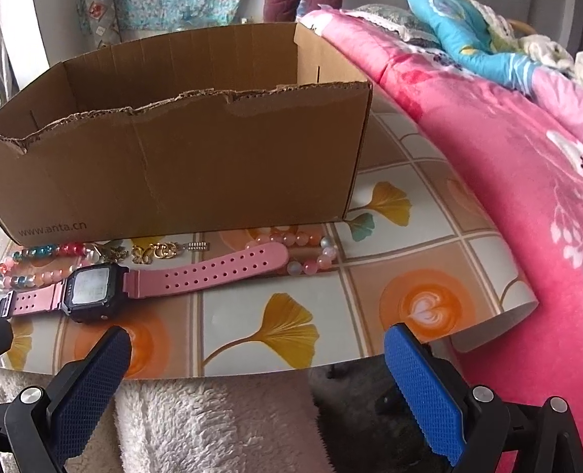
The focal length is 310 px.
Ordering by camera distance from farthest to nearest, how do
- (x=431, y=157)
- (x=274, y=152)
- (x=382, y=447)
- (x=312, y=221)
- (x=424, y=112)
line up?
1. (x=382, y=447)
2. (x=424, y=112)
3. (x=431, y=157)
4. (x=312, y=221)
5. (x=274, y=152)

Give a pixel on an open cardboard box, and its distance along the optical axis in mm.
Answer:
(174, 174), 154 mm

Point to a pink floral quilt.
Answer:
(555, 194)

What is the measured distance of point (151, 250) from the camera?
0.184 m

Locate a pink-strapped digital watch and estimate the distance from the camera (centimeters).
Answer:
[96,289], 15.2 centimeters

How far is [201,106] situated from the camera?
12.8cm

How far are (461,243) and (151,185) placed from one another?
0.206 meters

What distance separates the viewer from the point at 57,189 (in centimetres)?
14.2

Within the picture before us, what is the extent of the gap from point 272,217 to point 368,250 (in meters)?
0.065

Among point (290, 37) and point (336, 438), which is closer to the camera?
point (290, 37)

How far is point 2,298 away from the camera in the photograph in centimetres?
14.8

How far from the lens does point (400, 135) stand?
0.961ft

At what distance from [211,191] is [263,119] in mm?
52

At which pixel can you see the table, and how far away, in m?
(403, 265), 0.190 m

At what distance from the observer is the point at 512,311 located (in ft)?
0.541

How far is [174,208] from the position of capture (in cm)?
17.1

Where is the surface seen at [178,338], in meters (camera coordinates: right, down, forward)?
(-0.060, 0.055, 0.153)

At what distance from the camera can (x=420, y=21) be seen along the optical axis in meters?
0.577

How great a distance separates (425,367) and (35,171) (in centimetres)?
20.5

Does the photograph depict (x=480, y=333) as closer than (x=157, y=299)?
No

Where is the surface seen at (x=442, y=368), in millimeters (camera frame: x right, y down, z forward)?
(45, 38, 78)
